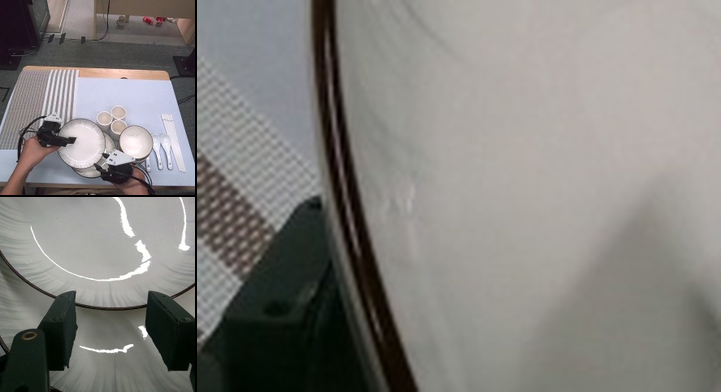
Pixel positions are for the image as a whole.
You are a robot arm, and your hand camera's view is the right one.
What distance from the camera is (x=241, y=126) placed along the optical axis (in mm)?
157

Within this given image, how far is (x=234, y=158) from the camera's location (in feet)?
0.506

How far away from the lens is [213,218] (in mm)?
149

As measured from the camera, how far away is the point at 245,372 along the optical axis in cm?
7.0

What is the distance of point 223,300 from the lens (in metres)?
0.143

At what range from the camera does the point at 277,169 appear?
156mm

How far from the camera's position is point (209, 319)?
14.2 cm

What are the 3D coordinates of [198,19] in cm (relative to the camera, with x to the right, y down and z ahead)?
(-5.4, -3.7, 16.4)

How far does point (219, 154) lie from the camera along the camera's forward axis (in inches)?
6.05
